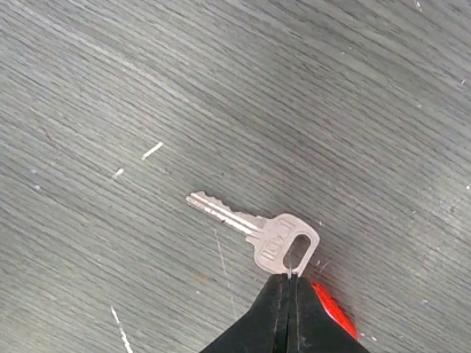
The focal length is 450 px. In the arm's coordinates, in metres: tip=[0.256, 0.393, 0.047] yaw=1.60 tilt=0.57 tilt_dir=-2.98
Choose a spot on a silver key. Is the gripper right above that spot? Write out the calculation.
Silver key: pixel (274, 240)
Spot straight below the gripper: (297, 252)
Gap right in the picture ≈ -0.010 m
Gap up in the picture ≈ 0.005 m
Picture right, in the arm's axes = (cos(yaw), sin(yaw)) = (cos(1.60), sin(1.60)) = (-0.029, 1.000)
Picture up, in the arm's axes = (-sin(yaw), cos(yaw)) = (-1.000, -0.029)
Move = gap right * picture right + gap up * picture up = -0.010 * (-0.029, 1.000) + 0.005 * (-1.000, -0.029) = (-0.005, -0.010) m
Goal = tip + move = (0.256, 0.393) + (-0.005, -0.010) = (0.251, 0.383) m
Distance to move = sqrt((-0.005)^2 + (-0.010)^2) = 0.011 m
Lined up (within 0.02 m)? 0.011 < 0.02, so yes
